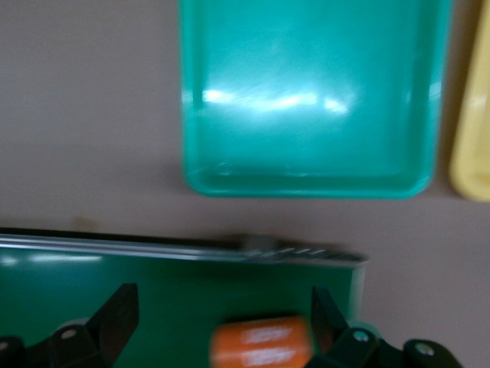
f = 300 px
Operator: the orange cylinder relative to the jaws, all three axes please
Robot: To bring the fingertips to the orange cylinder, the gripper must move 4.0 cm right, 9.6 cm down and 9.5 cm forward.
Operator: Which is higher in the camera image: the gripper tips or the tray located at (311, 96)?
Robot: The tray located at (311, 96) is higher in the camera image.
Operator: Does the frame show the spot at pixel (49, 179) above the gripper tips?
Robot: Yes.
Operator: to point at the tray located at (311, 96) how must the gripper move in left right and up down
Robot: Depth aside, aligning with the tray located at (311, 96) needs a move of 8.0 cm right and 13.5 cm up.
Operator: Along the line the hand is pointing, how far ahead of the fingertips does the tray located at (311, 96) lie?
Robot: For the fingertips to be even with the tray located at (311, 96), the arm must advance 16.2 cm.
